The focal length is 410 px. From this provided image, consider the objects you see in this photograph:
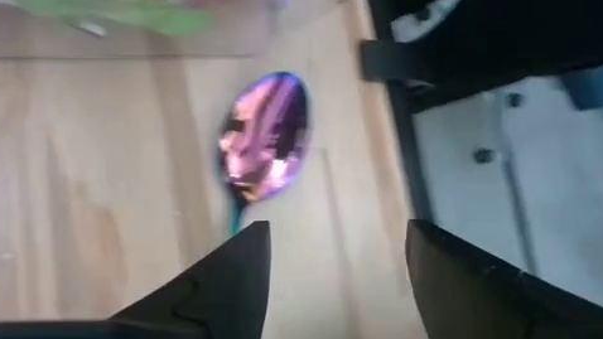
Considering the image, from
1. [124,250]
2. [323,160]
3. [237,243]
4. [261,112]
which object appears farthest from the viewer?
[323,160]

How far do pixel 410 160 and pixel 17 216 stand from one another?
211 mm

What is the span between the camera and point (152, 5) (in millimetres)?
188

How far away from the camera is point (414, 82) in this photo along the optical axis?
0.891ft

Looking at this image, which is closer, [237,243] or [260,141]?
[237,243]

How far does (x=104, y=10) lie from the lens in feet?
0.581

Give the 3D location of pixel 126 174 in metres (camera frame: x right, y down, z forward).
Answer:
(-0.074, 0.002, 0.173)

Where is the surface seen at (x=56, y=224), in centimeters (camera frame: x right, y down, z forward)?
(-9.4, 2.1, 15.7)

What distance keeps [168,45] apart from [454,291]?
0.166 meters

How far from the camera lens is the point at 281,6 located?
0.755ft

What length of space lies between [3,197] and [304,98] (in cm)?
13.0

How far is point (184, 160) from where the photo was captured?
0.614ft

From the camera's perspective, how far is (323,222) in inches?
8.75

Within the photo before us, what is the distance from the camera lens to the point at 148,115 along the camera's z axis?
0.181 m

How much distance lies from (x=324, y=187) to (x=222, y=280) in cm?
15.8

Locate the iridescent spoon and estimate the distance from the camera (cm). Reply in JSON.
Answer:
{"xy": [264, 137], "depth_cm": 19.5}

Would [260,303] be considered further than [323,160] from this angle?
No

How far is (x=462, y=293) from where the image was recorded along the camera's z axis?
0.253 ft
